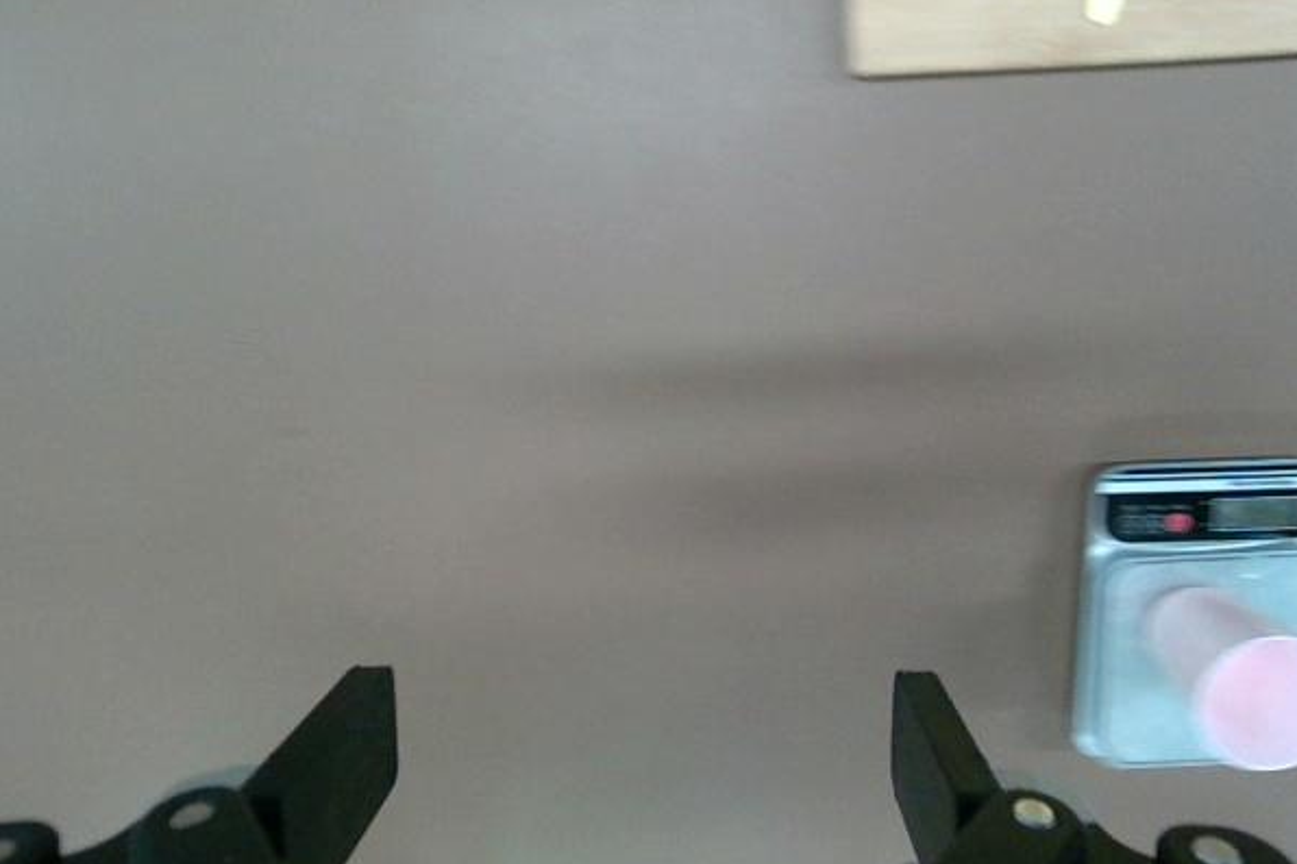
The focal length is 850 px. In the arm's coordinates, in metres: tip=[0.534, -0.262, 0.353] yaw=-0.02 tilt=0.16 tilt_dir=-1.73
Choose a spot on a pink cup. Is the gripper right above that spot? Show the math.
Pink cup: at (1271, 697)
Spot straight below the gripper: (696, 330)
Offset right in the image ~ 0.295 m
Offset up in the image ~ -0.171 m
Image right, in the arm's axes = (cos(yaw), sin(yaw)) = (cos(-0.02), sin(-0.02)) = (1.000, -0.020)
Image up, in the arm's axes = (-sin(yaw), cos(yaw)) = (0.020, 1.000)
Move = offset right * image right + offset up * image up = 0.295 * (1.000, -0.020) + (-0.171) * (0.020, 1.000) = (0.292, -0.177) m
Target = tip + move = (0.534, -0.262) + (0.292, -0.177) = (0.826, -0.439) m
Length of the move = sqrt(0.292**2 + (-0.177)**2) = 0.341 m
Lined up (within 0.02 m)? 0.341 >= 0.02, so no
